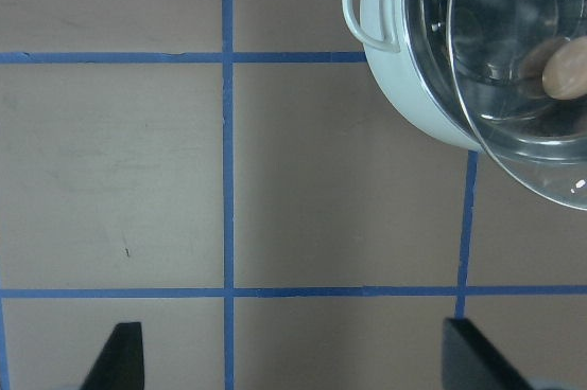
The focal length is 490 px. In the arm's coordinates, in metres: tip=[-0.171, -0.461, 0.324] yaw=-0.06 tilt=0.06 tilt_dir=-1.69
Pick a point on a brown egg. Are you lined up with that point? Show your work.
Brown egg: pixel (564, 76)
Going straight down, the gripper lands at: (264, 158)
Error right in the picture ≈ 0.241 m
Error up in the picture ≈ 0.079 m
Picture right, in the arm's axes = (cos(yaw), sin(yaw)) = (cos(-0.06), sin(-0.06)) = (0.998, -0.060)
Picture up, in the arm's axes = (-sin(yaw), cos(yaw)) = (0.060, 0.998)
Move = error right * picture right + error up * picture up = 0.241 * (0.998, -0.060) + 0.079 * (0.060, 0.998) = (0.245, 0.064) m
Target = tip + move = (-0.171, -0.461) + (0.245, 0.064) = (0.074, -0.397) m
Length of the move = sqrt(0.245^2 + 0.064^2) = 0.253 m
Lined up (within 0.02 m)? 0.253 >= 0.02, so no
